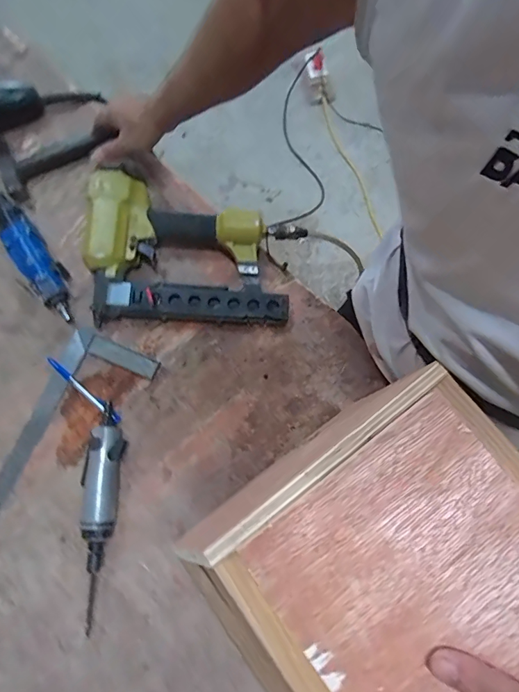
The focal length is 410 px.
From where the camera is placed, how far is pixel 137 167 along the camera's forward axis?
0.66 m

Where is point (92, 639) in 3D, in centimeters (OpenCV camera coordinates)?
(-21.2, 37.1, 51.2)

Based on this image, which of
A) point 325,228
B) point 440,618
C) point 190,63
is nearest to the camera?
point 440,618

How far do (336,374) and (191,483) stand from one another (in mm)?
256

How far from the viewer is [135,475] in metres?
0.56

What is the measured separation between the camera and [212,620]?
0.51m

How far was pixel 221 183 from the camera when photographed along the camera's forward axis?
151.9cm

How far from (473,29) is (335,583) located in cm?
28.9

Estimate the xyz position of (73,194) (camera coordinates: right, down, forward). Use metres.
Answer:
(-0.306, -0.249, 0.676)

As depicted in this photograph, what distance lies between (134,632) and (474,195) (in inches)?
23.55

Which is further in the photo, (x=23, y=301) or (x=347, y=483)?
(x=23, y=301)

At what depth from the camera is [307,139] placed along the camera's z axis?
1565 mm

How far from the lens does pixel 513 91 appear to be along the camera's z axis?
185 mm

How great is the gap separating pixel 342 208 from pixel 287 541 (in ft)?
4.75

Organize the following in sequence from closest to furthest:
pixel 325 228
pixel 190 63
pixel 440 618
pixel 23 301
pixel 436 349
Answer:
pixel 440 618, pixel 436 349, pixel 190 63, pixel 23 301, pixel 325 228

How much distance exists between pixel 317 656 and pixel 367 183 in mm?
1541

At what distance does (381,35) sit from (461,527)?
0.29 meters

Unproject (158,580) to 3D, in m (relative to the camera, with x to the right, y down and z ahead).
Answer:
(-0.132, 0.306, 0.530)

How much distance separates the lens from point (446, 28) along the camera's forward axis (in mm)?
196

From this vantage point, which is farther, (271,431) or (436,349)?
(271,431)

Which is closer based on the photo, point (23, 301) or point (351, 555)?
point (351, 555)

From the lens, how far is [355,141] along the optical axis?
154.4cm

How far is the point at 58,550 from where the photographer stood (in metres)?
0.54
